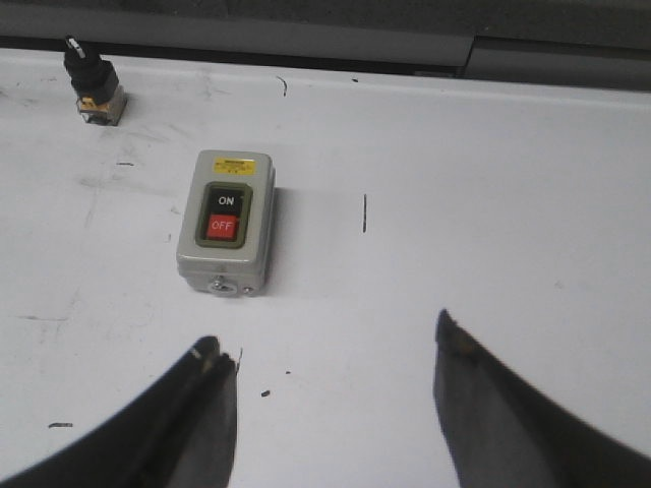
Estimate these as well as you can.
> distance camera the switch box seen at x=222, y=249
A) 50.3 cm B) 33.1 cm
B
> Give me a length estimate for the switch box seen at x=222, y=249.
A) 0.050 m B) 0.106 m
B
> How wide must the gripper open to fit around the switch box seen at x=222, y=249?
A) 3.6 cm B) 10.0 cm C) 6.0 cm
C
